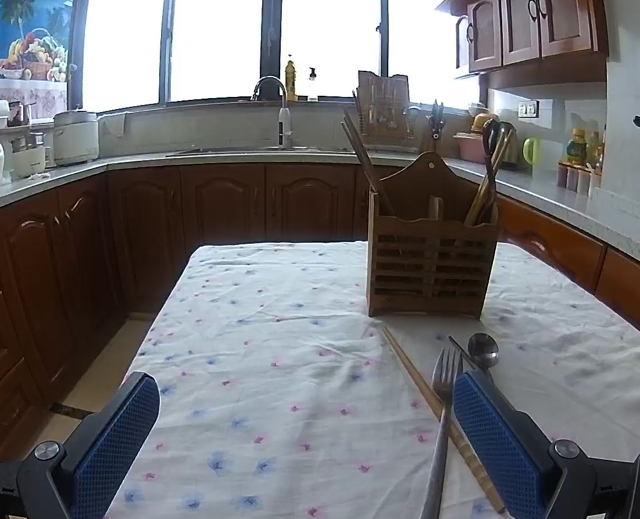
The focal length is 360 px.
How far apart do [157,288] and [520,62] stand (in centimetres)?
185.1

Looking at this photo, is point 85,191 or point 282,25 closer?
point 85,191

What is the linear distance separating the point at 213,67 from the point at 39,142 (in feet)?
3.644

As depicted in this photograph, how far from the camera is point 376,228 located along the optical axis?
1.229ft

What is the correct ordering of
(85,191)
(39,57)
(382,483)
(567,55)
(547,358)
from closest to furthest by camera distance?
(382,483) → (547,358) → (567,55) → (85,191) → (39,57)

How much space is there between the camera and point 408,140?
1.695 metres

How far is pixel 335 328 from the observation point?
37.8cm

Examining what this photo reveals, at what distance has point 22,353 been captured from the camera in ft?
2.639

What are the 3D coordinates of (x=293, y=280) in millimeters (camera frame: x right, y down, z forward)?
(-37, 28, 491)

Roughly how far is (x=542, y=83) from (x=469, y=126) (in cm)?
53.9

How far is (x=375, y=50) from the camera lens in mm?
1842

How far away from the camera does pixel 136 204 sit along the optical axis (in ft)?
4.503

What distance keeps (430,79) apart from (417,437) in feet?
7.014

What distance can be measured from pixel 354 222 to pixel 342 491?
1.293 meters

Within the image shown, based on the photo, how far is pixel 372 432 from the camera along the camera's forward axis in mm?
240

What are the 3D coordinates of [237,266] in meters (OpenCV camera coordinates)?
(-0.125, 0.011, 0.533)

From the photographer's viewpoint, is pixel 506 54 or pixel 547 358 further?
pixel 506 54

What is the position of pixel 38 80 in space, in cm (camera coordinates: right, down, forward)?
(-161.1, -106.6, 139.6)

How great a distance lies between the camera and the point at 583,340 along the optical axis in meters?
0.342

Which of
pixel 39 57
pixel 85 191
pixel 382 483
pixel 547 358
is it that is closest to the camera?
pixel 382 483

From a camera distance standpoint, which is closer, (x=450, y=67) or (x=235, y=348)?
(x=235, y=348)

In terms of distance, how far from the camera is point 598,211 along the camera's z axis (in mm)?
646

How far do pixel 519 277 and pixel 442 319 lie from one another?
0.727 feet
